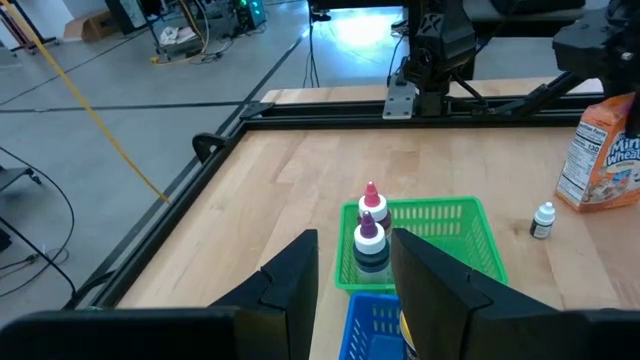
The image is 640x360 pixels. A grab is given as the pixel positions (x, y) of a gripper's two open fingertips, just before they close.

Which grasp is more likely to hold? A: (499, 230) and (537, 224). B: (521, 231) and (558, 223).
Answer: B

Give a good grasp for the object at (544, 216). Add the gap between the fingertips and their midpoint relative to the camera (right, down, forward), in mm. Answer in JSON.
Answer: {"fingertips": [[521, 221], [561, 235]], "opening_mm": 40, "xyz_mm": [244, 50, 360]}

